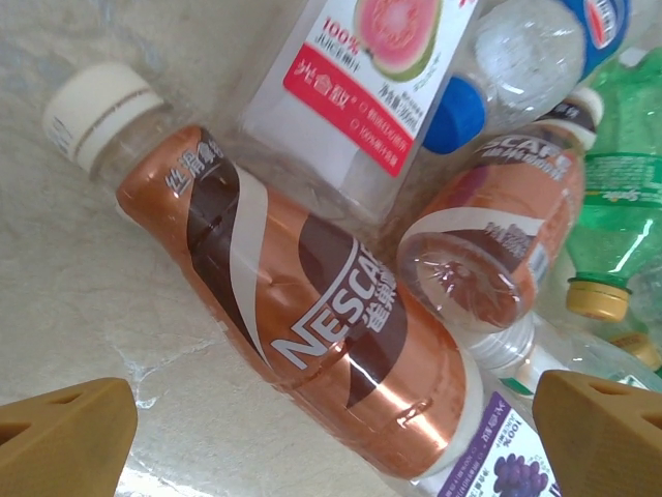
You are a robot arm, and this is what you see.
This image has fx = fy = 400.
(1) Which object has the larger distance to the gripper's fingertips, the white cap at pixel (107, 95) or the green bottle at pixel (617, 235)? Format: JSON
Solution: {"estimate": "green bottle"}
(2) Which way, left or right, should the green bottle at pixel (617, 235) be dragged across the image to reach the brown bottle at pixel (318, 316)? Format: JSON
Solution: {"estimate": "left"}
(3) does moving the green bottle at pixel (617, 235) to the brown bottle at pixel (318, 316) mean bringing it closer to the camera or farther from the camera? Format: JSON
Solution: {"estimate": "closer"}
(4) In the image, should the white cap at pixel (107, 95) move up or down to reach the brown bottle at pixel (318, 316)? Format: JSON
Solution: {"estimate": "down"}
